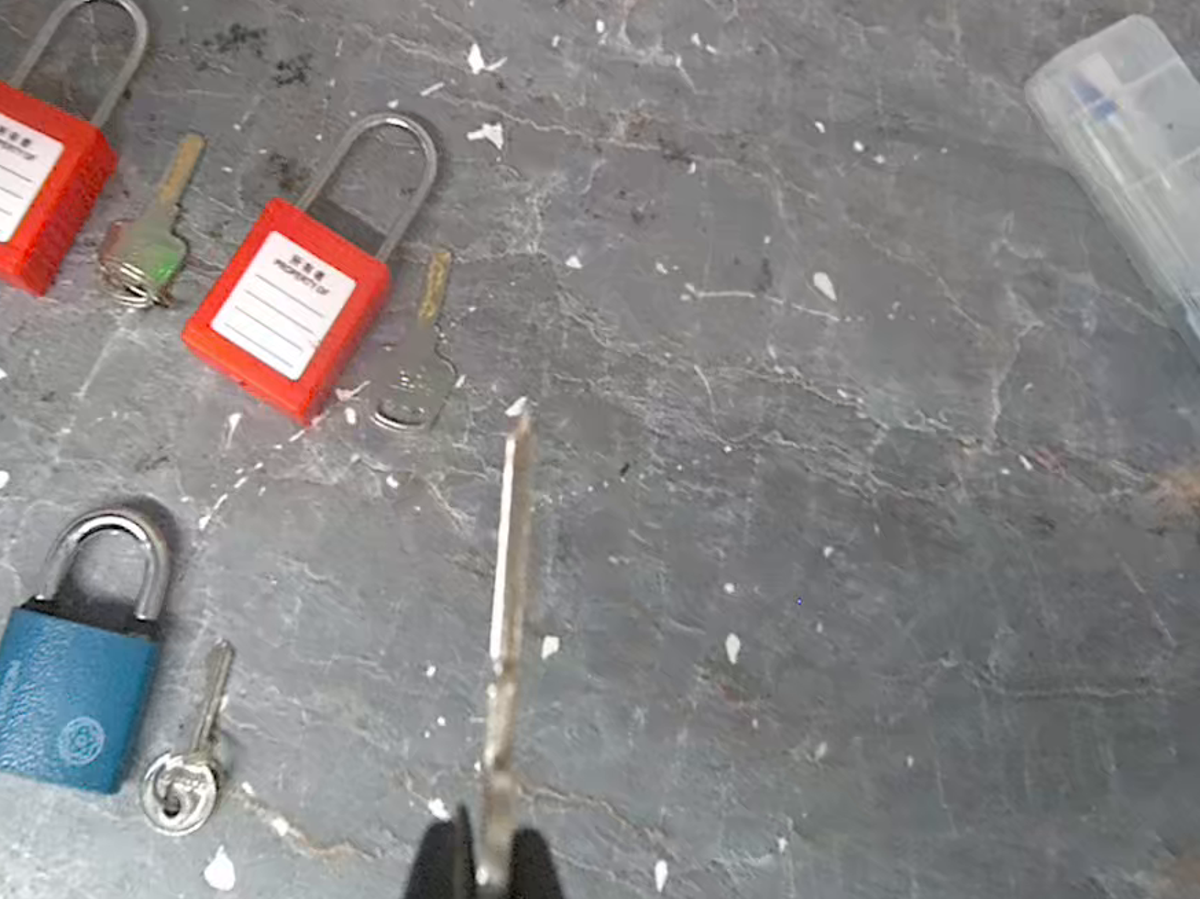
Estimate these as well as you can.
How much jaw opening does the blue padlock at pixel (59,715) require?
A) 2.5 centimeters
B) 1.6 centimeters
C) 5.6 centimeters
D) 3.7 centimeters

D

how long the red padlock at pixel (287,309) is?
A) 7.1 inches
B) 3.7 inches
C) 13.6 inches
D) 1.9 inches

B

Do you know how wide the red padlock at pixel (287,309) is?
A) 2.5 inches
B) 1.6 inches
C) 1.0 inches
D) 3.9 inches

B

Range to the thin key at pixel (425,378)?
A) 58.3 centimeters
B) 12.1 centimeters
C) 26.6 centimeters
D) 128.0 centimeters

C

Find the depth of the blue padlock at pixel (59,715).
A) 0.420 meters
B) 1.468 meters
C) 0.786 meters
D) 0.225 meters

D

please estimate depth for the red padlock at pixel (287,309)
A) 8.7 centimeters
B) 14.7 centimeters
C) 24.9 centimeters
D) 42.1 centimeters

C

